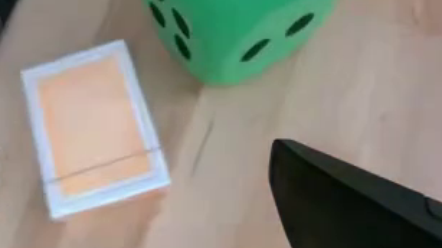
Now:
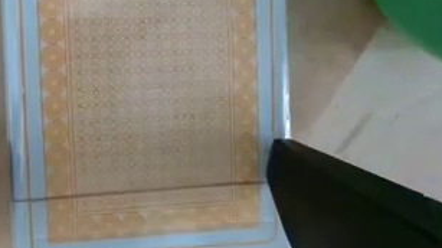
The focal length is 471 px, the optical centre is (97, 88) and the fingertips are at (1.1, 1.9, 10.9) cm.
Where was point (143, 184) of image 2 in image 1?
[97, 163]
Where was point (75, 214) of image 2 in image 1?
[72, 183]
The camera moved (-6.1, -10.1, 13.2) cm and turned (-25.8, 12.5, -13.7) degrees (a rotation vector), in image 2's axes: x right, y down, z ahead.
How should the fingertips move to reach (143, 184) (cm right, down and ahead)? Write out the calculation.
Same point in image 1: (97, 163)
Lens distortion: small
Corrected for the turn = (97, 163) rotated by (25.8, -12.5, 13.7) degrees = (-2, -69)
Disparity in y = -69 - 184 = -253 px
Pixels from centre = -69 - 88 = -157 px
Depth = (focal length × move down - pixels from centre × move ahead) / disparity = (471 × (-10.1) - (-157) × 13.2) / (-253) = (-4757.1 - (-2072.4)) / (-253) = -2684.7 / (-253) = 10.6 cm
Right of the camera = (x - centre x) × depth / focal length = (143 - 97) × 10.6 / 471 = 1.0 cm
Down from the camera = (y - centre y) × depth / focal length = (184 - 88) × 10.6 / 471 = 2.2 cm
From the fingertips = (right, down, depth) - fingertips = (1.0, 2.2, 10.6) - (1.1, 1.9, 10.9) = (-0.1, 0.3, -0.3) cm
Between the fingers? yes
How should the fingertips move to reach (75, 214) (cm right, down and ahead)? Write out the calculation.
Same point in image 1: (72, 183)
Lens distortion: small
Corrected for the turn = (72, 183) rotated by (25.8, -12.5, 13.7) degrees = (-33, -55)
Disparity in y = -55 - 214 = -269 px
Pixels from centre = -55 - 88 = -143 px
Depth = (focal length × move down - pixels from centre × move ahead) / disparity = (471 × (-10.1) - (-143) × 13.2) / (-269) = (-4757.1 - (-1887.6)) / (-269) = -2869.5 / (-269) = 10.7 cm
Right of the camera = (x - centre x) × depth / focal length = (75 - 97) × 10.7 / 471 = -0.5 cm
Down from the camera = (y - centre y) × depth / focal length = (214 - 88) × 10.7 / 471 = 2.9 cm
From the fingertips = (right, down, depth) - fingertips = (-0.5, 2.9, 10.7) - (1.1, 1.9, 10.9) = (-1.6, 1.0, -0.2) cm
Between the fingers? yes
